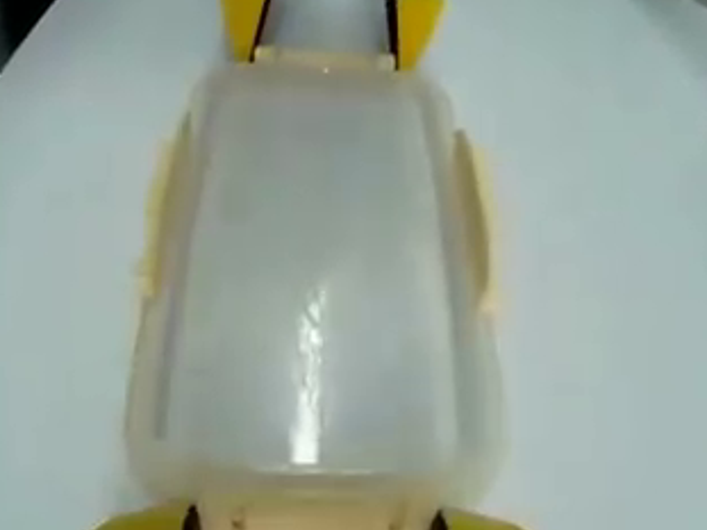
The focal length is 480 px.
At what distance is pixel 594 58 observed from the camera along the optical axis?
26.4 centimetres

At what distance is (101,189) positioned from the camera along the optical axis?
172 mm

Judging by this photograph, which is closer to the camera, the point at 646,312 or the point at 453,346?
the point at 453,346

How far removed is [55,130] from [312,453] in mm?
182

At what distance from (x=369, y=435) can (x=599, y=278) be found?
0.11 m

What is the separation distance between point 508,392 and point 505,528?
0.06m

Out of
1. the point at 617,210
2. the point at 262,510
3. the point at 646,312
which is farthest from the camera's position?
the point at 617,210

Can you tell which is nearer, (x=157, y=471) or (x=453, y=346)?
(x=157, y=471)

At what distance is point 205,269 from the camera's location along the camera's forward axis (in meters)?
0.15

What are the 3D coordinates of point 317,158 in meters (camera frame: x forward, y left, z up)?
(0.181, 0.013, 0.041)

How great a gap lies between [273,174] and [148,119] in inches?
2.76

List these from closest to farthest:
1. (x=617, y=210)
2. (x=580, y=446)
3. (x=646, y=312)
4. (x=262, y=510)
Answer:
(x=262, y=510)
(x=580, y=446)
(x=646, y=312)
(x=617, y=210)

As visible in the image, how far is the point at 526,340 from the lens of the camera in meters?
0.16

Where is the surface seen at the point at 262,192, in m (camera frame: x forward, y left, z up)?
(0.170, 0.032, 0.026)

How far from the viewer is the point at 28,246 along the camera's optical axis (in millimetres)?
156

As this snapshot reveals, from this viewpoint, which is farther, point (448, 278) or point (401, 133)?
point (401, 133)

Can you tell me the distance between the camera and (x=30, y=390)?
0.13 meters

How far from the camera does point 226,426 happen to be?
0.13 m

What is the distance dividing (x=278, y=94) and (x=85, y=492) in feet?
0.56

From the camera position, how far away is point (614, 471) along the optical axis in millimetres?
137

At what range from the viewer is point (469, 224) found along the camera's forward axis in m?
0.17

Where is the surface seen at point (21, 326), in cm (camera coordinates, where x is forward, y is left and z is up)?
(14.0, 11.6, -2.0)

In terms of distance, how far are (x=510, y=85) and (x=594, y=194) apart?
74 mm
